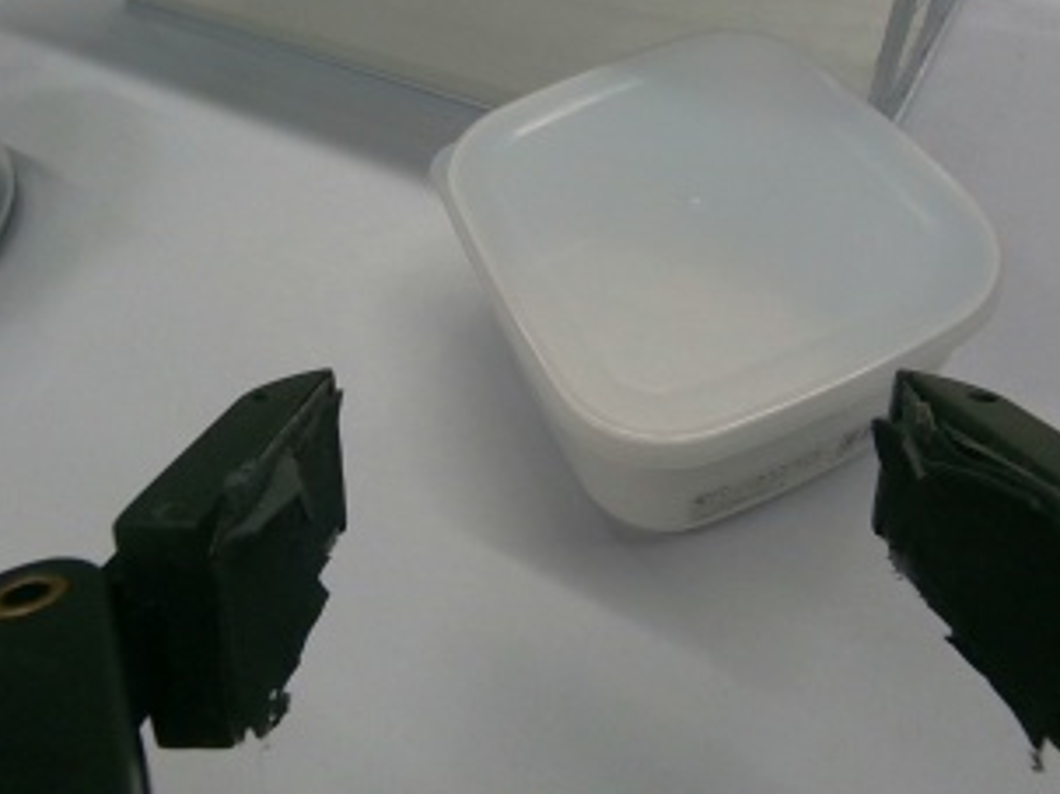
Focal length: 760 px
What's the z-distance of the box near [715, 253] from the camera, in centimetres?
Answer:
18.3 centimetres
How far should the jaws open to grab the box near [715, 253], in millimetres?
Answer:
115 millimetres
